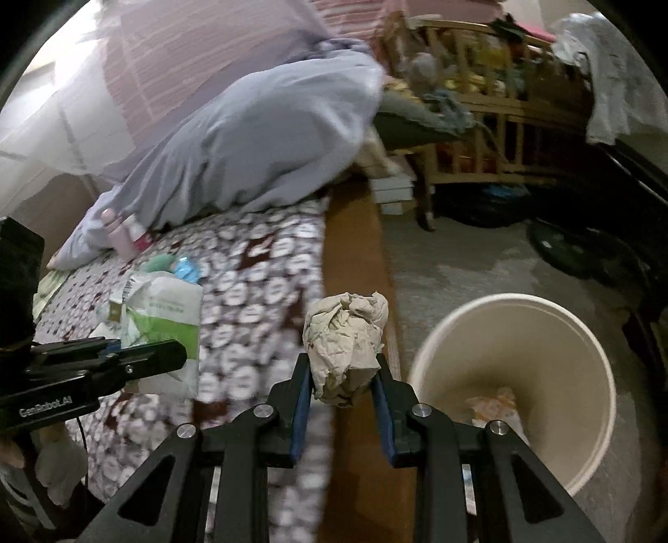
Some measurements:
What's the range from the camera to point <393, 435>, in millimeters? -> About 69 mm
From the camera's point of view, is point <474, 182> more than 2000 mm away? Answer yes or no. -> No
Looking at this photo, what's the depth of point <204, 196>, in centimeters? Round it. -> About 39 cm
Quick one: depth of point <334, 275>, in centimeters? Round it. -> About 25 cm
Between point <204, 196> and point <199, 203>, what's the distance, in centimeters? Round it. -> About 4 cm
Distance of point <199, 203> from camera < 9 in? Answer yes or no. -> No
